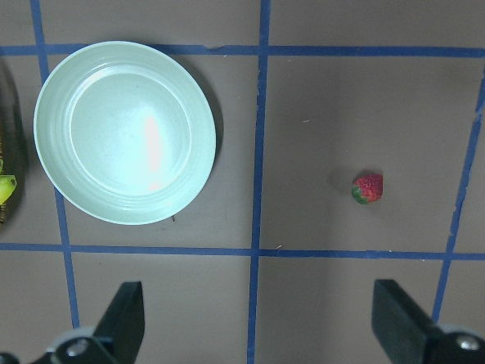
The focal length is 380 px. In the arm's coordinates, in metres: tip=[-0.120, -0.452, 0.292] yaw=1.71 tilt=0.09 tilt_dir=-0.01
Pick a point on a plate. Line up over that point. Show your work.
Plate: at (126, 134)
Going straight down, the gripper lands at: (248, 155)
Error right in the image ≈ -0.137 m
Error up in the image ≈ 0.026 m
Image right, in the arm's axes = (cos(yaw), sin(yaw)) = (cos(1.71), sin(1.71)) = (-0.139, 0.990)
Image up, in the arm's axes = (-sin(yaw), cos(yaw)) = (-0.990, -0.139)
Move = error right × image right + error up × image up = -0.137 × (-0.139, 0.990) + 0.026 × (-0.990, -0.139) = (-0.007, -0.139) m
Target = tip + move = (-0.120, -0.452) + (-0.007, -0.139) = (-0.127, -0.591) m
Distance to move = √((-0.007)² + (-0.139)²) = 0.139 m
Lined up to begin with (within 0.02 m)? 0.139 ≥ 0.02, so no
